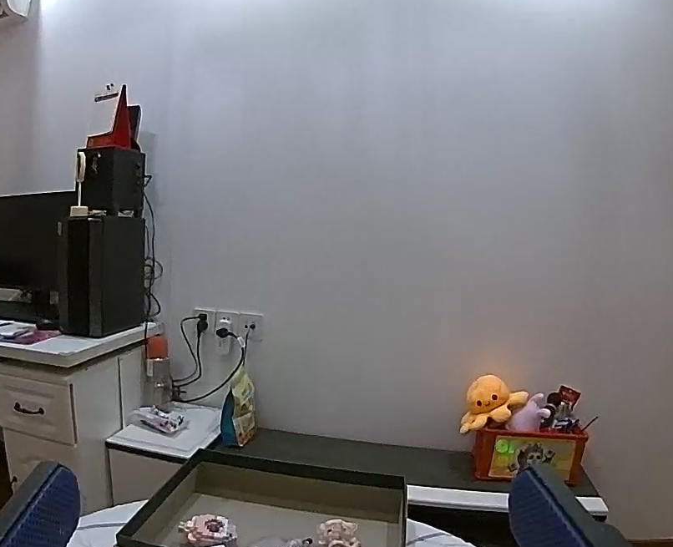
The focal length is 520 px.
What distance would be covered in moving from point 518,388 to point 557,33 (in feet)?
3.789

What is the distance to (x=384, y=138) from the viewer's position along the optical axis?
5.073 feet

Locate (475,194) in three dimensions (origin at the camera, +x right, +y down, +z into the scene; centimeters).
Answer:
(42.1, -24.1, 151.2)

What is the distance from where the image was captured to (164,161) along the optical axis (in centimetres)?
165.6

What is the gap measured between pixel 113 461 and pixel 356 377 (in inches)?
30.84

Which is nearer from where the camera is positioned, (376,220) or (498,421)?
(498,421)

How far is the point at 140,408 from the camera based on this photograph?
5.006 feet

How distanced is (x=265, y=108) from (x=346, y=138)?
0.930 ft

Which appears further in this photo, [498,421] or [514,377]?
[514,377]

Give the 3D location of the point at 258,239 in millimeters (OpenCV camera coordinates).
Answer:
(-245, -109, 1614)

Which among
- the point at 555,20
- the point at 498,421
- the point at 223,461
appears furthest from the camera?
the point at 555,20

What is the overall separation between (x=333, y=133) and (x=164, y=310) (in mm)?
807

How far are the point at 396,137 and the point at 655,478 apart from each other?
145.6cm

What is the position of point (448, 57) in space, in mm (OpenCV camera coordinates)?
(363, -687, 1507)

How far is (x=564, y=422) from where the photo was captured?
1381 mm

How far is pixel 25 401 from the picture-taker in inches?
46.45

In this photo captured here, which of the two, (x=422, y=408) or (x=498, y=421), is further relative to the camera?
(x=422, y=408)

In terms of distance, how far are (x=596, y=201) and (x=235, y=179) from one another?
1148mm

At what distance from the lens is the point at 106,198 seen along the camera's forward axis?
1404mm

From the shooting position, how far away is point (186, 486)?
0.574 m

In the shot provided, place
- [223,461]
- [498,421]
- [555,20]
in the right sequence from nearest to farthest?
[223,461] < [498,421] < [555,20]

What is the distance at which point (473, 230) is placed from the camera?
1.517m

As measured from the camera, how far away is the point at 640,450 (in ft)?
4.767
